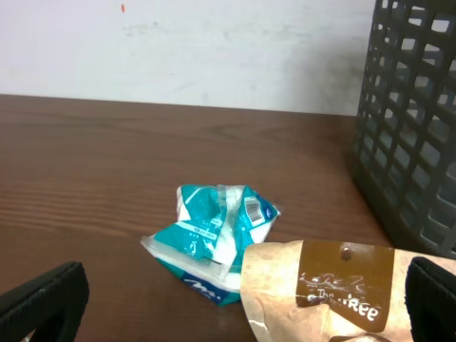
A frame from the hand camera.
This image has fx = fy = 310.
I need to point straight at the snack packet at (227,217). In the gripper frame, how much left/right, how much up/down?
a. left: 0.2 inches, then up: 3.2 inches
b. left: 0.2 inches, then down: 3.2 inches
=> b
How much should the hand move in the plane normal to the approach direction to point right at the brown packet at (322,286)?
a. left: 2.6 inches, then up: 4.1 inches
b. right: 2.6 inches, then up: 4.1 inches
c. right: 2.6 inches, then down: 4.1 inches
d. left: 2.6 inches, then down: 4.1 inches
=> c
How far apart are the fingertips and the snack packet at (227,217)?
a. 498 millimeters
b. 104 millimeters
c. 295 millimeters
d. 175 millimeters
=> d
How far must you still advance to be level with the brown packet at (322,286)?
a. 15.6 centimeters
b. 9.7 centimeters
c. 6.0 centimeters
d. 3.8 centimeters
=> b
